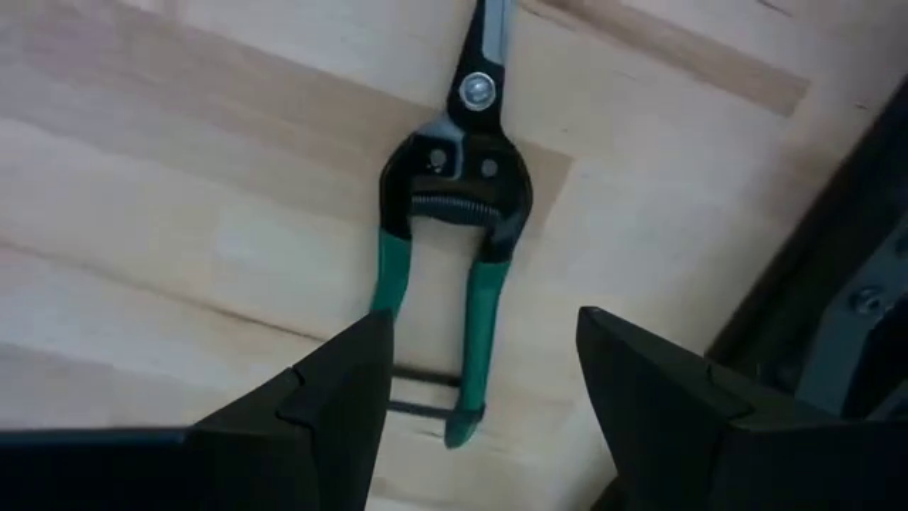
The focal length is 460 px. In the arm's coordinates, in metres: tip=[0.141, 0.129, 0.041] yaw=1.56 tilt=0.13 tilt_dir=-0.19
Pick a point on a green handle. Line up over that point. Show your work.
Green handle: at (487, 274)
Spot straight below the gripper: (488, 243)
Offset right in the image ≈ 0.000 m
Offset up in the image ≈ -0.012 m
Image right, in the arm's axes = (cos(yaw), sin(yaw)) = (cos(1.56), sin(1.56)) = (0.011, 1.000)
Image up, in the arm's axes = (-sin(yaw), cos(yaw)) = (-1.000, 0.011)
Move = offset right · image right + offset up · image up = 0.000 · (0.011, 1.000) + (-0.012) · (-1.000, 0.011) = (0.012, 0.000) m
Target = tip + move = (0.141, 0.129) + (0.012, 0.000) = (0.153, 0.129) m
Length of the move = √(0.012² + 0.000²) = 0.012 m
Lined up before moving (within 0.02 m)? 0.012 < 0.02, so yes
